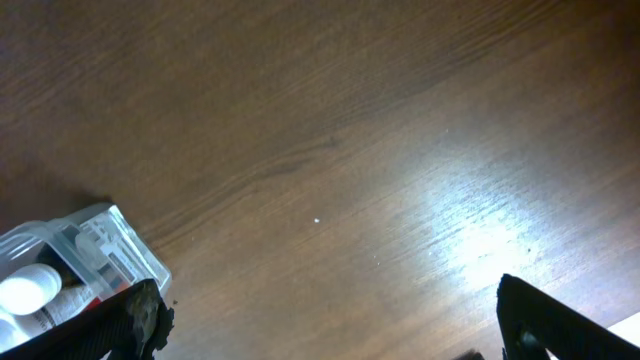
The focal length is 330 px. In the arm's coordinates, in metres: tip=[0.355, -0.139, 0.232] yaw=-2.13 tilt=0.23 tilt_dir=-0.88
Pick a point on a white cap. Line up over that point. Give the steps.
White cap: at (30, 288)
Spot straight below the gripper: (301, 163)
Gap right in the image ≈ -0.187 m
Gap up in the image ≈ -0.067 m
Image right, in the arm's axes = (cos(yaw), sin(yaw)) = (cos(-2.13), sin(-2.13)) = (-0.531, -0.848)
Image up, in the arm's axes = (-sin(yaw), cos(yaw)) = (0.848, -0.531)
Move = gap right × image right + gap up × image up = -0.187 × (-0.531, -0.848) + (-0.067) × (0.848, -0.531) = (0.042, 0.194) m
Target = tip + move = (0.355, -0.139) + (0.042, 0.194) = (0.397, 0.055) m
Distance to move = √(0.042² + 0.194²) = 0.198 m
Lined up before the move (within 0.02 m)? 0.198 ≥ 0.02, so no
